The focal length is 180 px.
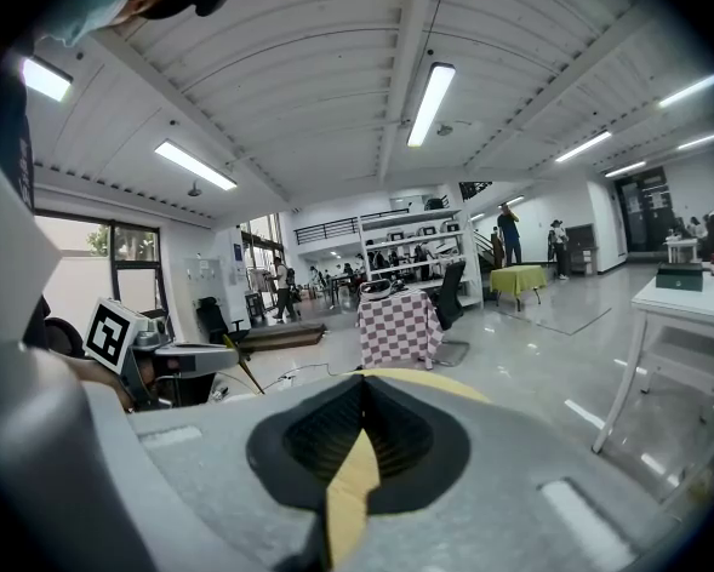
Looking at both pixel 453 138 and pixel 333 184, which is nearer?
pixel 453 138

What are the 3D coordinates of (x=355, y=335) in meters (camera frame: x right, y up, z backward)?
(-0.023, -0.899, -3.279)

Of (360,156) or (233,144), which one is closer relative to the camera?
(233,144)

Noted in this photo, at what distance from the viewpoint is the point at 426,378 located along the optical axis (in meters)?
0.469

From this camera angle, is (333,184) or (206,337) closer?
(206,337)

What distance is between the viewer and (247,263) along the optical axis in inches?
172.64

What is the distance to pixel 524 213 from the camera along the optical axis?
3805 millimetres

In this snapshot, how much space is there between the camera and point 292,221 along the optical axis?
4.468 m

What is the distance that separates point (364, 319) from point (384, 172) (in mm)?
2767

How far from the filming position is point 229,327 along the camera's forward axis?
3.319 meters

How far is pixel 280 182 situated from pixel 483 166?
14.425ft

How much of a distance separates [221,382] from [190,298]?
1553 millimetres

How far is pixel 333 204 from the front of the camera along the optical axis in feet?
14.427

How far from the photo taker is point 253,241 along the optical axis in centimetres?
442.4

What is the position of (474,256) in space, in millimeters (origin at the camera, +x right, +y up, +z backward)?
(2301, 582, -3198)

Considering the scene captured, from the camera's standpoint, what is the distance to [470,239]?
322.8 cm

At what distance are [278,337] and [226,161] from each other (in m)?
3.092

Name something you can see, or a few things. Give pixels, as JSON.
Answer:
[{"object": "spoon", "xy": [241, 367]}]
